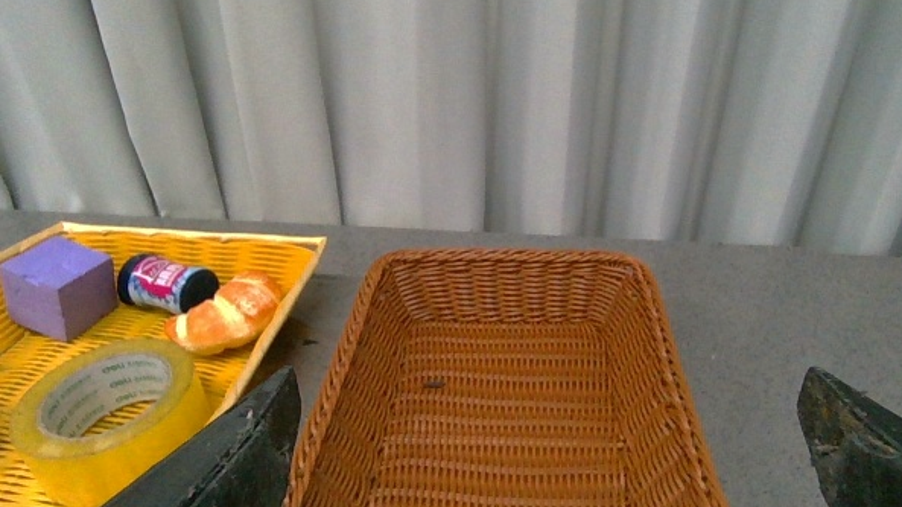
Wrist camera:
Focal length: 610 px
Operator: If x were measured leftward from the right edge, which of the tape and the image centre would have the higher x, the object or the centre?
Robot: the object
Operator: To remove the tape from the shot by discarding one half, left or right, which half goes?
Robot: left
